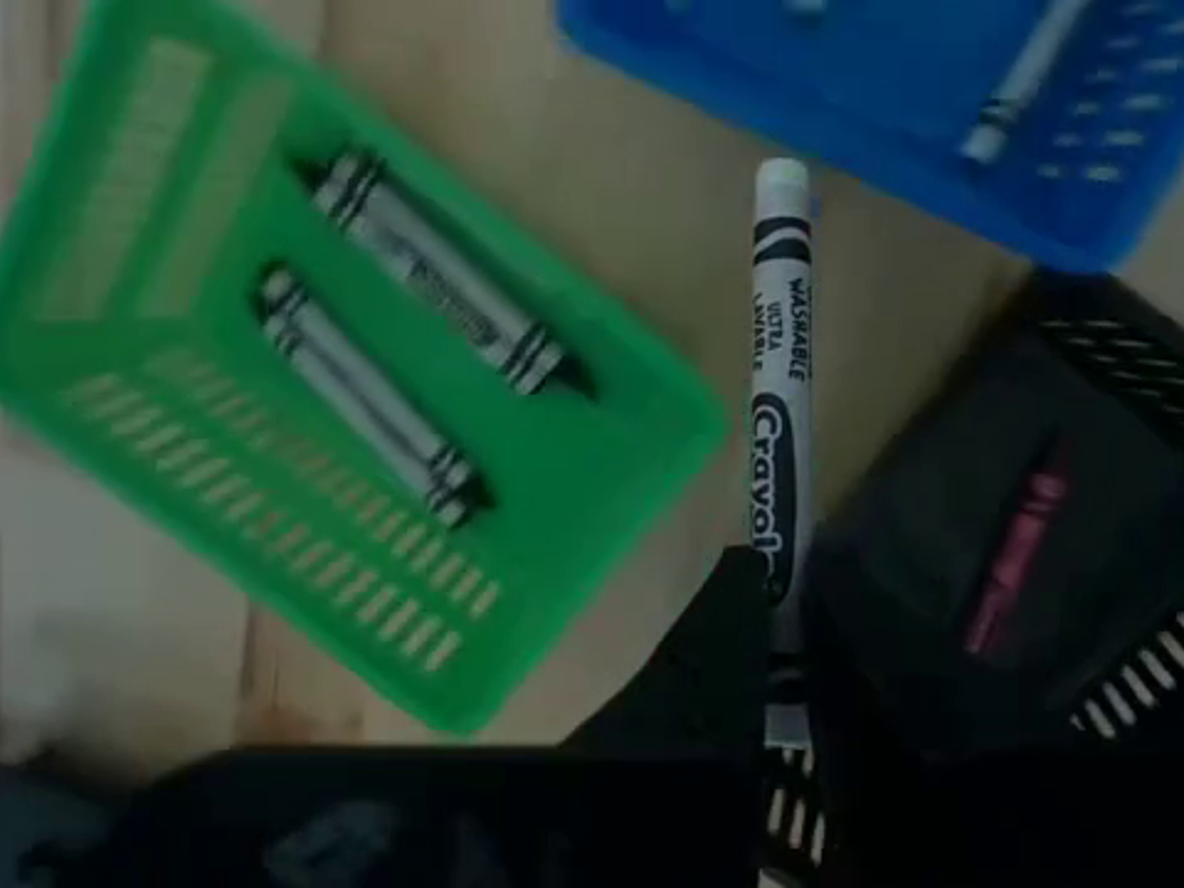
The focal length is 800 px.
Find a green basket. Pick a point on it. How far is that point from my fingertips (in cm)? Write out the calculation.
Where the fingertips would meet: pixel (783, 590), depth ≈ 11.0 cm
Green basket: pixel (114, 349), depth ≈ 20.5 cm
Ahead = object depth − fingertip depth = 20.5 − 11.0 = 9.5 cm
Right of the fingertips ≈ -16.5 cm
Down from the fingertips ≈ -4.5 cm
Total distance = √(ahead² + right² + down²) = √(9.5² + (-16.5)² + (-4.5)²) = 19.6 cm
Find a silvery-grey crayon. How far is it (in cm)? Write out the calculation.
Location: (361, 198)
Edges: (330, 167), (547, 380)
Apparent size = √((547 − 330)² + (380 − 167)²) = 304 px
True size ≈ 7.9 cm
Distance from the camera = focal length × true size ÷ apparent size = 800 × 7.9 ÷ 304 = 20.8 cm
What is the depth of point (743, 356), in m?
0.216
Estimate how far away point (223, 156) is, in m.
0.198
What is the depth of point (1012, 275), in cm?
20.0
